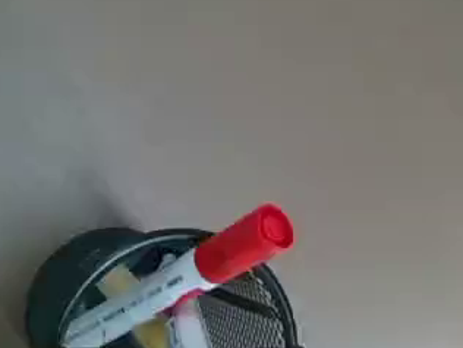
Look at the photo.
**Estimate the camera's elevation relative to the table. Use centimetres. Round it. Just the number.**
27

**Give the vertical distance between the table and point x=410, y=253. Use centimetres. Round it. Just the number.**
0

